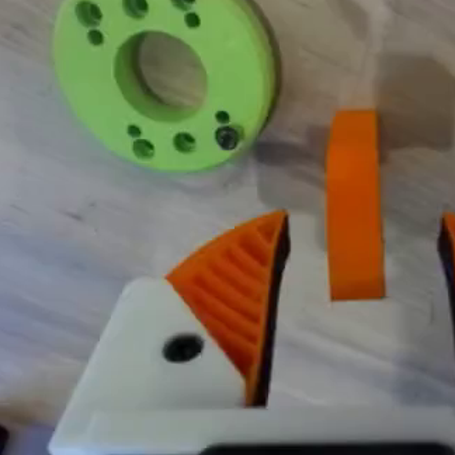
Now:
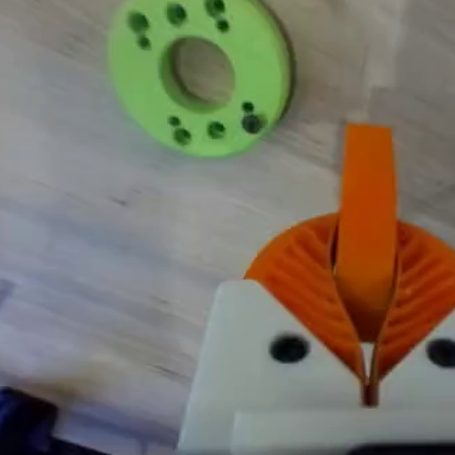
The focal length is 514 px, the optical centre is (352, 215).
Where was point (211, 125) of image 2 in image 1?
[178, 137]
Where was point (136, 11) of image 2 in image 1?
[87, 0]
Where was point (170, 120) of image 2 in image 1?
[129, 129]
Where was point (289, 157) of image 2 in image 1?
[273, 174]
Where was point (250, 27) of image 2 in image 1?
[225, 21]
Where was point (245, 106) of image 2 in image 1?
[218, 115]
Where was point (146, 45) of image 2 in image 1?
[99, 40]
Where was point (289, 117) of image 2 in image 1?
[274, 130]
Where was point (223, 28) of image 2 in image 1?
[193, 23]
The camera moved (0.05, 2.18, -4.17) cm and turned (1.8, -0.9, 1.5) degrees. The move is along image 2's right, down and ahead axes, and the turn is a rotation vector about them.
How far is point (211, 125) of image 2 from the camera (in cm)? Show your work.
In image 1: (178, 137)
Lens distortion: small
Corrected for the turn = (178, 137) rotated by (-1.8, 0.9, -1.5) degrees = (186, 158)
Shift in y = 158 - 125 = 33 px
Pixels from centre = 158 - 215 = -57 px
Depth = (focal length · move down - pixels from centre · move ahead) / shift = (514 · 2.18 - (-57) · (-4.17)) / 33 = (1120.52 - 237.69) / 33 = 882.83 / 33 = 26.8 cm
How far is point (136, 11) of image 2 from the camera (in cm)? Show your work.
In image 1: (87, 0)
Lens distortion: small
Corrected for the turn = (87, 0) rotated by (-1.8, 0.9, -1.5) degrees = (95, 27)
Shift in x = 95 - 136 = -41 px
Pixels from centre = 95 - 352 = -257 px
Depth = (focal length · move right - pixels from centre · move ahead) / shift = (514 · 0.05 - (-257) · (-4.17)) / (-41) = (25.7 - 1071.69) / (-41) = -1045.99 / (-41) = 25.5 cm
